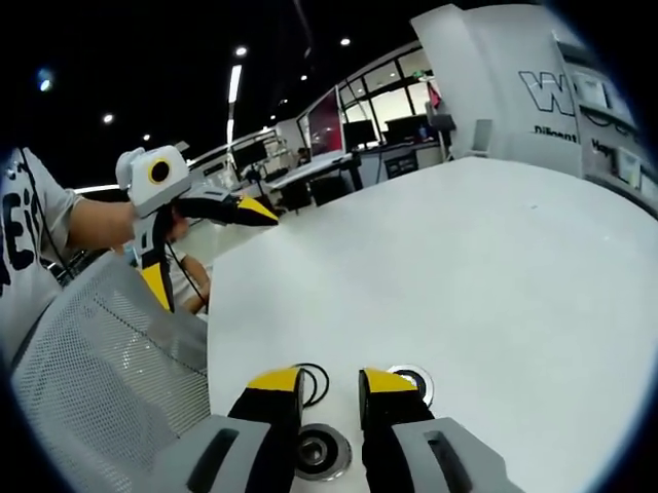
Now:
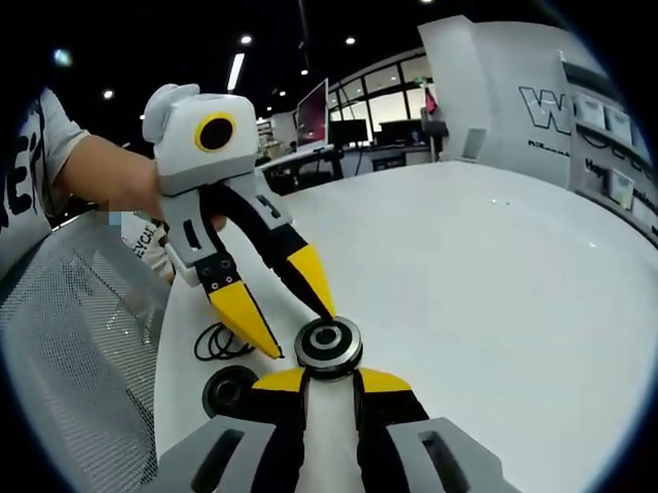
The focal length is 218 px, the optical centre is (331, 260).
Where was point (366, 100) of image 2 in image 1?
[368, 99]
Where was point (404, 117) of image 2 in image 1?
[409, 113]
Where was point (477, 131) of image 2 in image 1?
[484, 122]
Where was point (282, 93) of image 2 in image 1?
[284, 101]
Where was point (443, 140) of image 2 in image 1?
[451, 133]
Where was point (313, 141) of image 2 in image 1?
[329, 150]
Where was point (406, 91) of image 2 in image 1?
[407, 87]
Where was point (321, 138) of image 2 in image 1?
[338, 147]
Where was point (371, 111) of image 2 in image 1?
[375, 110]
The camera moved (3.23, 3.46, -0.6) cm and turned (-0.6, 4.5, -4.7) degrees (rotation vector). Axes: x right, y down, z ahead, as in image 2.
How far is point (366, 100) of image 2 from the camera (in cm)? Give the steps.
In image 1: (368, 99)
Lens distortion: too large to triangulate
Depth by eye ≈ 300.6 cm
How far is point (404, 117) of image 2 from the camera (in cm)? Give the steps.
In image 1: (409, 113)
Lens distortion: too large to triangulate
Depth by eye ≈ 261.7 cm
